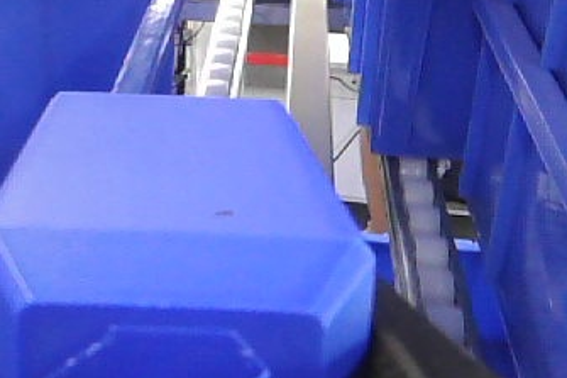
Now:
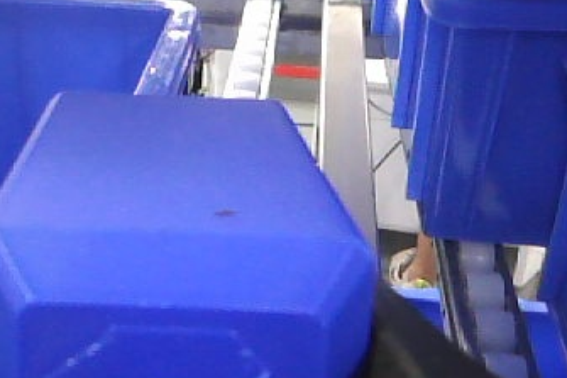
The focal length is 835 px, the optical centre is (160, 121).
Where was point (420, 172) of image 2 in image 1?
[367, 98]
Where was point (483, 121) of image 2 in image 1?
[414, 54]
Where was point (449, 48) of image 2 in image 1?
out of view
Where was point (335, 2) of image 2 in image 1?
out of view
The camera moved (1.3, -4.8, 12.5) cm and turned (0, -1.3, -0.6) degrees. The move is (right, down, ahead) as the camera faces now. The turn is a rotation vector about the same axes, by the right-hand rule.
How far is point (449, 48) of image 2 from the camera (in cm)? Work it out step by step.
Match in image 1: out of view, so can't triangulate
Depth by eye ≈ 50.4 cm
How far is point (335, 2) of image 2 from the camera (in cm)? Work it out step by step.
Match in image 1: out of view, so can't triangulate
Depth by eye ≈ 89.8 cm
